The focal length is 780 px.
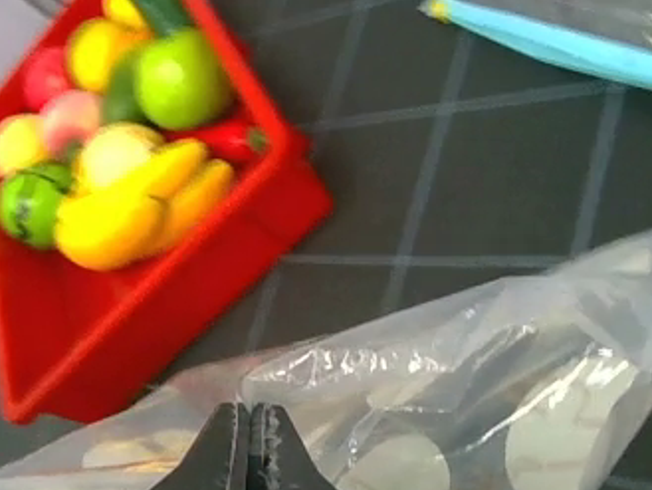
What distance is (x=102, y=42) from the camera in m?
0.729

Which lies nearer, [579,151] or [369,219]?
[579,151]

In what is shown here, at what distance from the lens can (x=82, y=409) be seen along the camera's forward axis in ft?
1.843

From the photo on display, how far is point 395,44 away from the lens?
57.7 centimetres

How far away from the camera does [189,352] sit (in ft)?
1.860

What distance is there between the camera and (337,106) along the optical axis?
588mm

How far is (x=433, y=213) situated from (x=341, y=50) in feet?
0.620

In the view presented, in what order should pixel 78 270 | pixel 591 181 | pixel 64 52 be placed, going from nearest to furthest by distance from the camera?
pixel 591 181 < pixel 78 270 < pixel 64 52

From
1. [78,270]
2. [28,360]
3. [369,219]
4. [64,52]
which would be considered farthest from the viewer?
[64,52]

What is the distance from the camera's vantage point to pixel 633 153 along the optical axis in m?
0.424

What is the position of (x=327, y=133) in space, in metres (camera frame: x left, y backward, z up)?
(0.000, -0.581, 0.080)

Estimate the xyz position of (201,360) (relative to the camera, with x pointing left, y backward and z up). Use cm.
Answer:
(9.1, -55.7, -8.4)

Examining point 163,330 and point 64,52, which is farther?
point 64,52

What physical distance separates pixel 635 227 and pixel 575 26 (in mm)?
125

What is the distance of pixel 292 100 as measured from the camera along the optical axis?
2.048 feet

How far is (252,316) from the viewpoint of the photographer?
1.785 feet

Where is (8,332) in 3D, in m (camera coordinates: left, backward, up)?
(0.253, -0.598, -0.069)

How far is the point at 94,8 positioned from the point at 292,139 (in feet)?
1.357

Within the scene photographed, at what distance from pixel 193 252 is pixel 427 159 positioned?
16.1 centimetres

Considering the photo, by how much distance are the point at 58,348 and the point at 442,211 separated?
13.54 inches

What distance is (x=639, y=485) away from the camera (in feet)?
1.136

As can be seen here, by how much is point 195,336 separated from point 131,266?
117 mm

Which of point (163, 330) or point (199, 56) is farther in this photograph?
point (199, 56)
